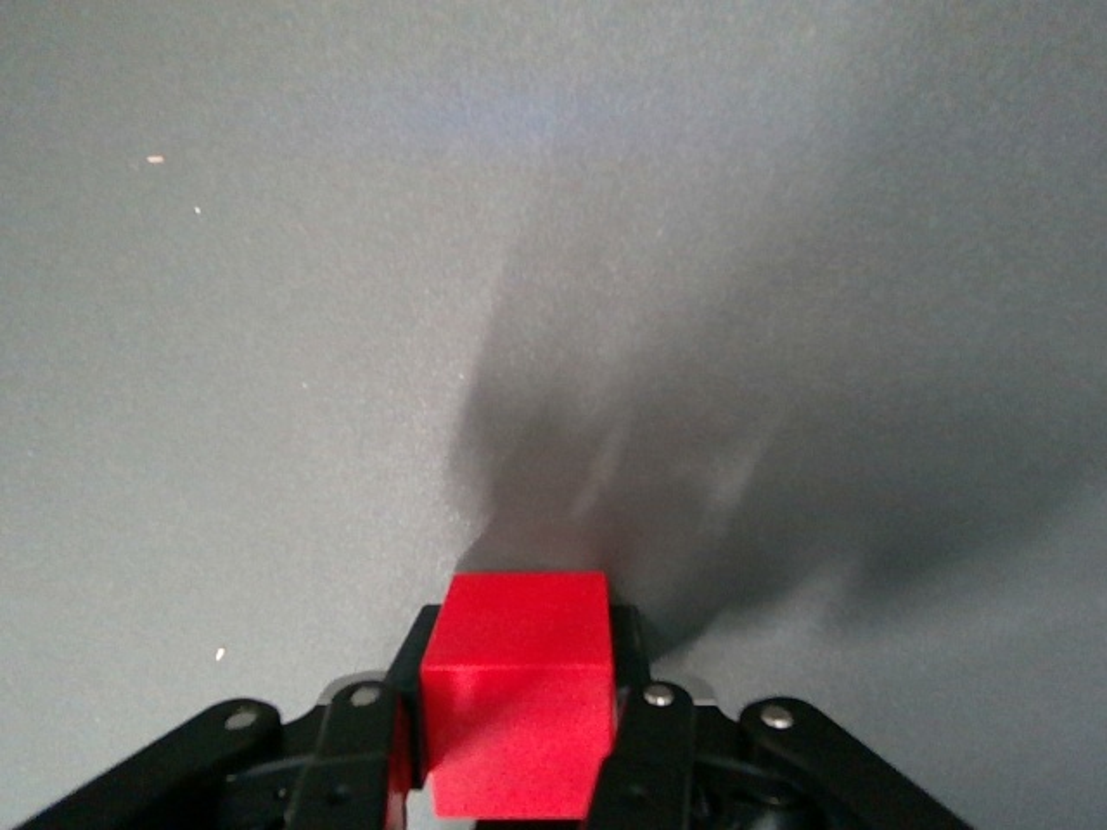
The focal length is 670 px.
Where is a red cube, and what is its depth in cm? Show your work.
Pixel: (516, 675)
Edge pixels: (422, 695), (613, 695)
Size in pixels = 613 - 422 = 191 px
Physical size ≈ 3.4 cm
Distance from the camera = focal length · physical size / size in pixels = 670 · 3.4 / 191 = 11.9 cm
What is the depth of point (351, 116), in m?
0.130
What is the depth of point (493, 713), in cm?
11.9
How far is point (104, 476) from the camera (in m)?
0.171
